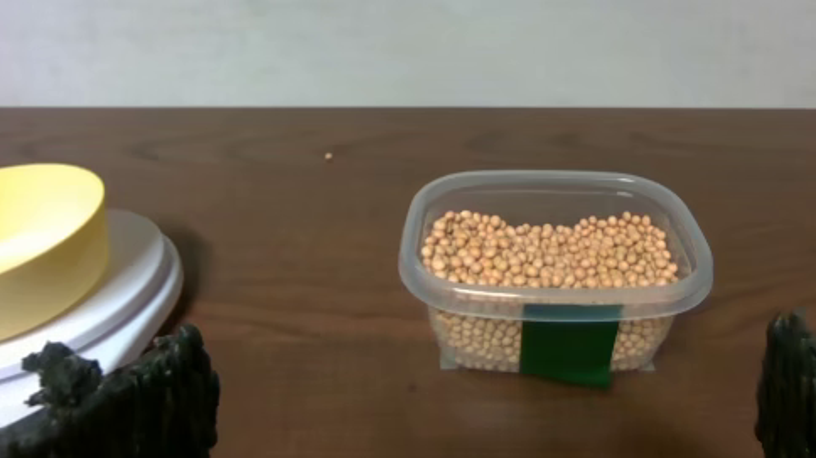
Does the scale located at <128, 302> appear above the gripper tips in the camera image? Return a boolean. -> True.
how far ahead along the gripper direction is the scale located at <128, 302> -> 16.7 centimetres.
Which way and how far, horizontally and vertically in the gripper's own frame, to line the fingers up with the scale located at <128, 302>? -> Left 18.8 centimetres, down 10.5 centimetres.
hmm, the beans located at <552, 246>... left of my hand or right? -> Right.
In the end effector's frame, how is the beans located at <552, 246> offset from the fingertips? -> Right 4.0 centimetres, down 8.3 centimetres, forward 19.1 centimetres.
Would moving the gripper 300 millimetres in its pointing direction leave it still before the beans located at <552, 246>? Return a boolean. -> False
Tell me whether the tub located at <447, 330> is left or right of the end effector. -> Left.
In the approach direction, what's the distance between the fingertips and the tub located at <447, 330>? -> 14.9 centimetres.
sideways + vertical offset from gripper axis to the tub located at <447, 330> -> Left 1.6 centimetres, down 10.8 centimetres.
